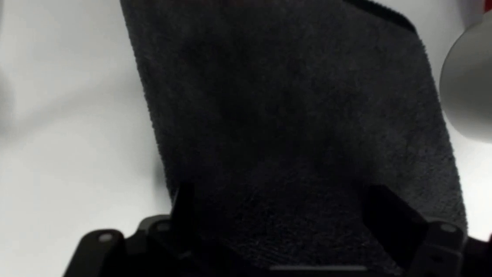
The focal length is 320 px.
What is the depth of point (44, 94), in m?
0.162
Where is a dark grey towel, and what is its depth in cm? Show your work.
Location: (288, 81)
Endpoints: (156, 136), (447, 136)
Apparent size = 447 - 156 = 291 px
Real size ≈ 15.1 cm
Distance from the camera = focal length · real size / apparent size = 320 · 15.1 / 291 = 16.6 cm
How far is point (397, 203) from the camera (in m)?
0.135
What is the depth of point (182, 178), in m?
0.163
